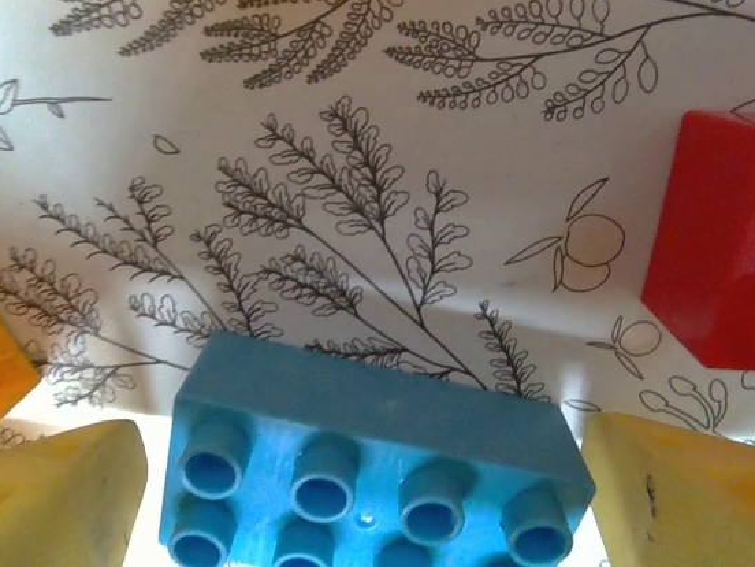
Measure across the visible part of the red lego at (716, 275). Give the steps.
Actual size ≈ 3.4 cm
Opposite edges: (716, 114), (716, 367)
Apparent size = 367 − 114 = 253 px
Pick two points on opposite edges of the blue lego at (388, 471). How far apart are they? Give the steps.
Actual size ≈ 6.5 cm
Opposite edges: (170, 446), (592, 495)
Apparent size = √((592 − 170)² + (495 − 446)²) = 425 px
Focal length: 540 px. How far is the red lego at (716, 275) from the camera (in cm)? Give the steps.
Distance from the camera = focal length × actual size / apparent size = 540 × 3.4 / 253 = 7.3 cm
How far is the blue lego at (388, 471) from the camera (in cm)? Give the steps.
Distance from the camera = focal length × actual size / apparent size = 540 × 6.5 / 425 = 8.3 cm
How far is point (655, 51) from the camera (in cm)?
7.4
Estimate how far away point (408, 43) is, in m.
0.08
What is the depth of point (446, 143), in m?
0.08
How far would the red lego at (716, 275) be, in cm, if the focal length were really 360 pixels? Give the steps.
Distance from the camera = focal length × actual size / apparent size = 360 × 3.4 / 253 = 4.8 cm
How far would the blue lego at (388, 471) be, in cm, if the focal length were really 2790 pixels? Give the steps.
Distance from the camera = focal length × actual size / apparent size = 2790 × 6.5 / 425 = 42.7 cm
